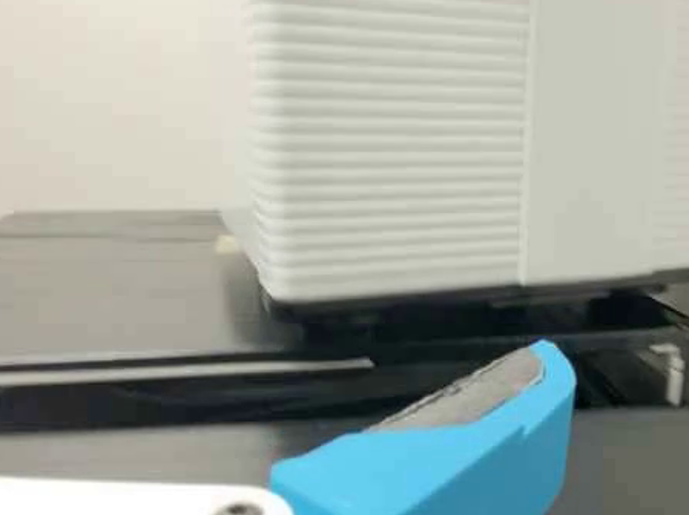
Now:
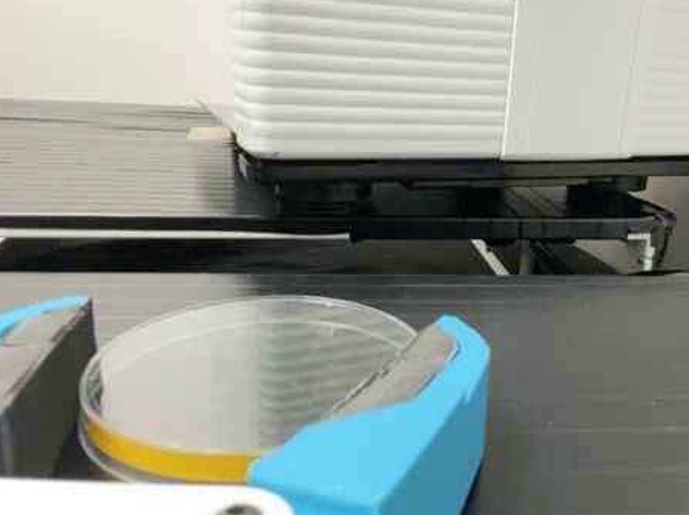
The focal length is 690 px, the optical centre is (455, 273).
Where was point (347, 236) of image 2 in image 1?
[371, 363]
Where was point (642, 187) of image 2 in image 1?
[663, 290]
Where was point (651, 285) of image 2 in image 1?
[683, 419]
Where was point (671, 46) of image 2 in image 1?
[683, 166]
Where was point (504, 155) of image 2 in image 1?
[521, 281]
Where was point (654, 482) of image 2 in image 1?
out of view
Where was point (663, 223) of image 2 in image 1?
[688, 334]
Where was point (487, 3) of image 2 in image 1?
[499, 142]
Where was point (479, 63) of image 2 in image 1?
[494, 197]
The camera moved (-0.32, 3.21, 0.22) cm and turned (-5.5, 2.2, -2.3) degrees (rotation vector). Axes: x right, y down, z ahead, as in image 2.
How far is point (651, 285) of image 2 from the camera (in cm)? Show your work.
Match in image 1: (683, 419)
Lens distortion: small
Corrected for the turn = (683, 419) rotated by (5.5, -2.2, 2.3) degrees = (646, 358)
Shift in y = 358 − 285 = 73 px
Pixels from centre = 358 − 273 = 85 px
Depth = (focal length × move down − pixels from centre × move ahead) ÷ shift = (690 × 3.21 − 85 × 0.22) ÷ 73 = (2214.9 − 18.7) ÷ 73 = 2196.2 ÷ 73 = 30.1 cm
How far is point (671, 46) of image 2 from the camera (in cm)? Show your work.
Match in image 1: (683, 166)
Lens distortion: small
Corrected for the turn = (683, 166) rotated by (5.5, -2.2, 2.3) degrees = (663, 108)
Shift in y = 108 − 46 = 62 px
Pixels from centre = 108 − 273 = -165 px
Depth = (focal length × move down − pixels from centre × move ahead) ÷ shift = (690 × 3.21 − (-165) × 0.22) ÷ 62 = (2214.9 − (-36.3)) ÷ 62 = 2251.2 ÷ 62 = 36.3 cm
